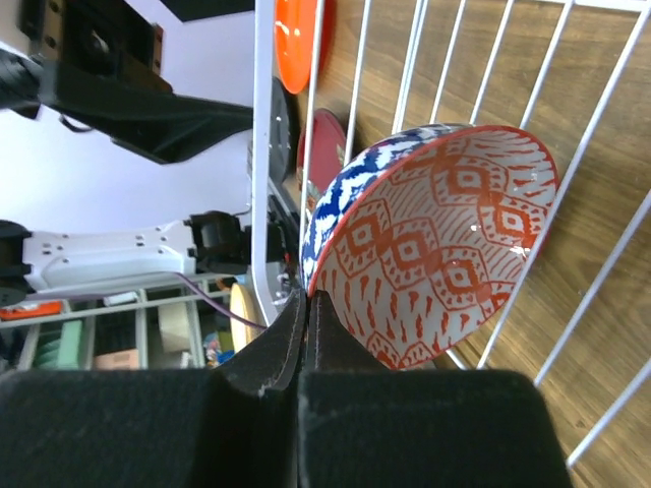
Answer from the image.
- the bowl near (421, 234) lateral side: right
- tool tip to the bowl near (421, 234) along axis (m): 0.046
